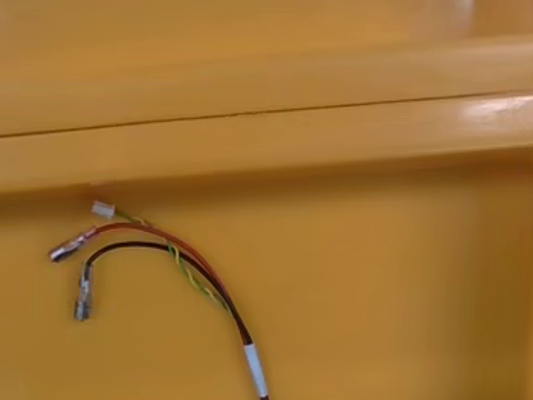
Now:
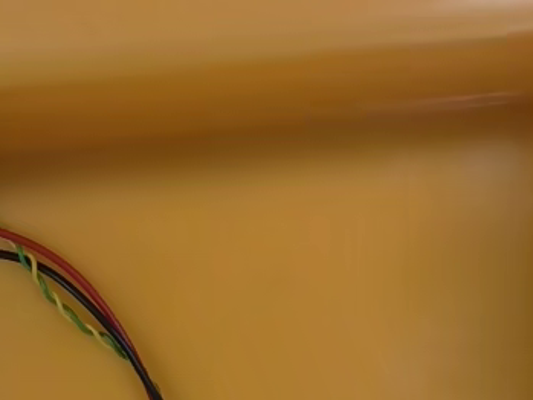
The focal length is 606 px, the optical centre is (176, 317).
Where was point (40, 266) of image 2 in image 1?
[180, 254]
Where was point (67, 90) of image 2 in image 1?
[241, 173]
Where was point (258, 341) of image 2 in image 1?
[305, 300]
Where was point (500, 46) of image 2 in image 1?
[426, 158]
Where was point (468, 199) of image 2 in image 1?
[429, 218]
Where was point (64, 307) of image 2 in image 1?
[193, 278]
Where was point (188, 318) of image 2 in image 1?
[264, 285]
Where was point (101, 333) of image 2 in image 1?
[214, 294]
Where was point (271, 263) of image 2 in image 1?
[314, 254]
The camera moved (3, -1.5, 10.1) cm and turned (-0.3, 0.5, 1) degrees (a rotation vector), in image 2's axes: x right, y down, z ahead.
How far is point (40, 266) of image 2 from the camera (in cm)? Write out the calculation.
In image 1: (180, 254)
Lens distortion: small
Without the rotation = (180, 254) rotated by (0.3, -0.5, -1) degrees = (174, 251)
Parallax in x = 174 - 40 = 134 px
Pixels from centre = 174 - 176 = -2 px
Depth = (focal length · move right - pixels from centre · move ahead) / parallax = (606 · 3 - (-2) · 10.1) / 134 = (1818 - (-20.2)) / 134 = 1838.2 / 134 = 13.7 cm
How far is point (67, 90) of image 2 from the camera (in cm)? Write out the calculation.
In image 1: (241, 173)
Lens distortion: small
Without the rotation = (241, 173) rotated by (0.3, -0.5, -1) degrees = (233, 169)
Parallax in x = 233 - 67 = 166 px
Pixels from centre = 233 - 176 = 57 px
Depth = (focal length · move right - pixels from centre · move ahead) / parallax = (606 · 3 - 57 · 10.1) / 166 = (1818 - 575.7) / 166 = 1242.3 / 166 = 7.5 cm
